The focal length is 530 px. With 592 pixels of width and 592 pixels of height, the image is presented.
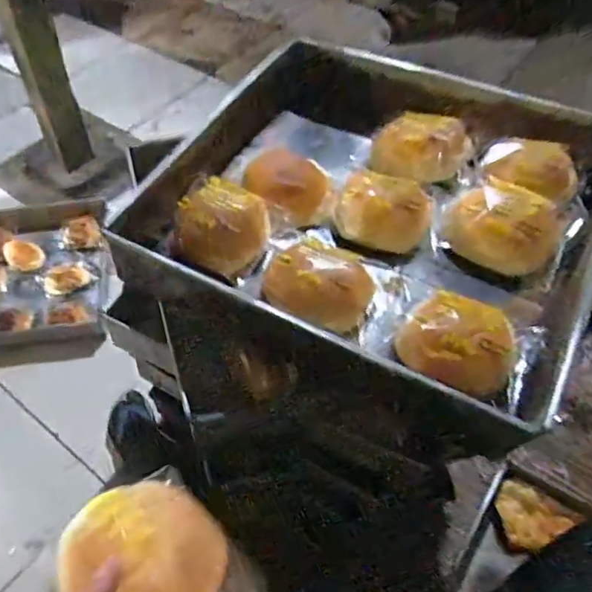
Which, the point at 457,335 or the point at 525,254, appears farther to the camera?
the point at 525,254

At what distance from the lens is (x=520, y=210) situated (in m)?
0.58

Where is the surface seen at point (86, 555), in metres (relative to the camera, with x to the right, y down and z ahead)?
(-0.131, 0.163, 0.302)

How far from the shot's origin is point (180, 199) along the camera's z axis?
54.8cm

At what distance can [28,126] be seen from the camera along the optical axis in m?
1.83

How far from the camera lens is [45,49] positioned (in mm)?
1270

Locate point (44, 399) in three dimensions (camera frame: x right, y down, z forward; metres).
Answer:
(-0.551, 0.226, 1.075)

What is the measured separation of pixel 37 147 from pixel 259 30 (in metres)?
1.00

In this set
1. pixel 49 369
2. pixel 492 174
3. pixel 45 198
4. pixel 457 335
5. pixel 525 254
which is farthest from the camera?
pixel 45 198

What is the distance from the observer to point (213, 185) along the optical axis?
1.818ft

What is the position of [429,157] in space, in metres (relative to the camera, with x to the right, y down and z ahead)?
(0.148, -0.156, 0.656)

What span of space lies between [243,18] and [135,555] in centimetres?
220.6

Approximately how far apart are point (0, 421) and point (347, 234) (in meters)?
0.90

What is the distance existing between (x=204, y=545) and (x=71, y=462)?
840 millimetres

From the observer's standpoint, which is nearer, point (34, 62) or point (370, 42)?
point (34, 62)

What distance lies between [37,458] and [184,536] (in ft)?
2.85

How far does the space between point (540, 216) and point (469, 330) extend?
6.56 inches

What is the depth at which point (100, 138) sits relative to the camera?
5.716ft

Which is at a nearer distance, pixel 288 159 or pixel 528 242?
pixel 528 242

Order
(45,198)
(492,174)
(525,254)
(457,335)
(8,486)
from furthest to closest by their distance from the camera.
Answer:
(45,198), (8,486), (492,174), (525,254), (457,335)

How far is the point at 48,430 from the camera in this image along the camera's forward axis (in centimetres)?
103.0

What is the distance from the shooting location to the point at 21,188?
162.2 cm

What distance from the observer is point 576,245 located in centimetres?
62.1
